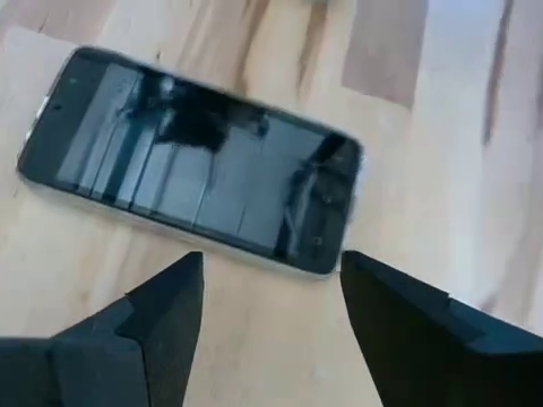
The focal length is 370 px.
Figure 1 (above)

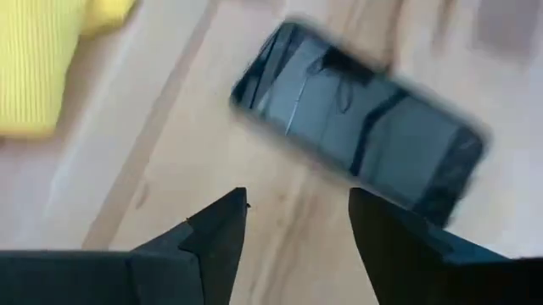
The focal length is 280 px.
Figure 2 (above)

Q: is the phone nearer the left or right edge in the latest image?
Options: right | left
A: right
